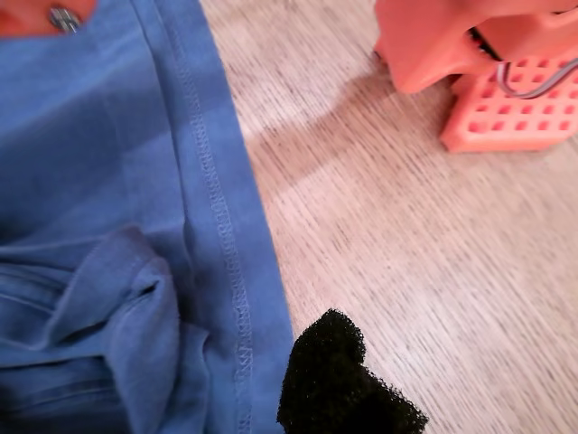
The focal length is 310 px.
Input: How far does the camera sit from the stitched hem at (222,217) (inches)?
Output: 5.8 inches
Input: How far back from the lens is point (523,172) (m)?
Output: 0.155 meters
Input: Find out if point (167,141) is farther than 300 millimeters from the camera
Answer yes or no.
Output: no
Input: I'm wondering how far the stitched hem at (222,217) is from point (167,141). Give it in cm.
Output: 4.6 centimeters
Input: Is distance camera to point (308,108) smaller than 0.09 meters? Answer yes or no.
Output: no
